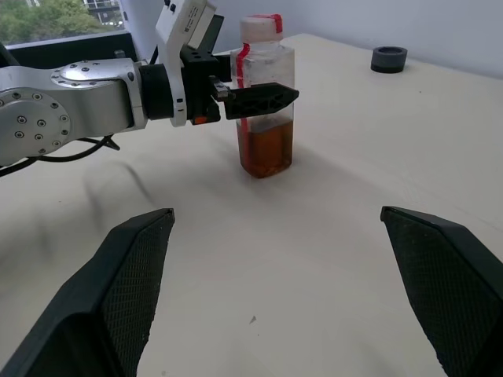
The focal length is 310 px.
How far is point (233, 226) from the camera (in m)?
0.301
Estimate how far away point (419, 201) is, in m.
0.312
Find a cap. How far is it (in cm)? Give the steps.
Location: (259, 27)
Opposite edges: (240, 30), (282, 26)
Span in pixels = √((282 - 240)² + (30 - 26)²) = 42 px
Actual span ≈ 3.9 cm
Distance = focal length × actual span / span in pixels = 310 × 3.9 / 42 = 28.8 cm
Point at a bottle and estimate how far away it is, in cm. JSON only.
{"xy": [264, 62], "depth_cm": 28.3}
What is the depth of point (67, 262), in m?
0.281
